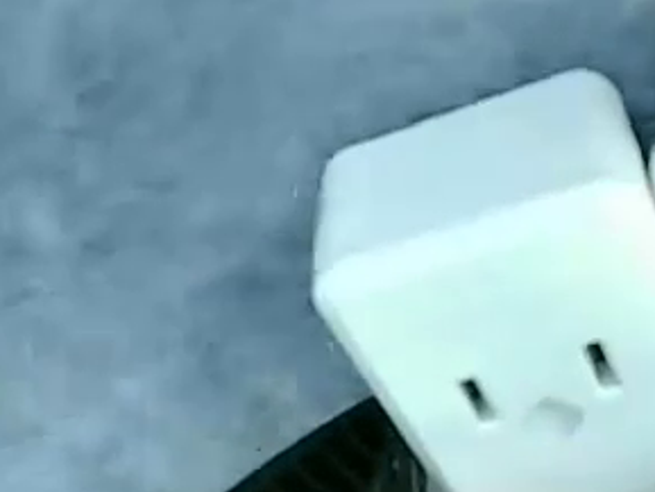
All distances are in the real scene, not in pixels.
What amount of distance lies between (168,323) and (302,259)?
0.019 meters

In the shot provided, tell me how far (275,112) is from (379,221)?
14mm

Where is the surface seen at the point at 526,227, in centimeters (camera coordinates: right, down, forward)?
(1.8, -0.2, 9.3)

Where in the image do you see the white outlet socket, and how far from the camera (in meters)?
[513, 304], 0.099 meters

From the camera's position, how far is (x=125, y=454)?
0.138m

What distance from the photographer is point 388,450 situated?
11.7cm

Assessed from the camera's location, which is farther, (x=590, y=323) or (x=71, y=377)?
(x=71, y=377)

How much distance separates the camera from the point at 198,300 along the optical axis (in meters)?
0.118

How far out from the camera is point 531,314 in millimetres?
99

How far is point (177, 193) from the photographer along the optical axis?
0.108 metres

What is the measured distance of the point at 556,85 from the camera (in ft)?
0.313

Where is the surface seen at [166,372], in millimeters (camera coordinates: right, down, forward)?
(-19, 15, 127)

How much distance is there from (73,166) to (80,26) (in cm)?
1.6

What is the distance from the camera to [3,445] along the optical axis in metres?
0.136

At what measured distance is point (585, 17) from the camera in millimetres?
90

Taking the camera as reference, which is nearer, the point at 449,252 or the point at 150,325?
the point at 449,252

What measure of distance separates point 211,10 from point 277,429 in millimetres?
59

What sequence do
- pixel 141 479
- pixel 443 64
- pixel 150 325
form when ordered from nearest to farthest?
pixel 443 64 < pixel 150 325 < pixel 141 479
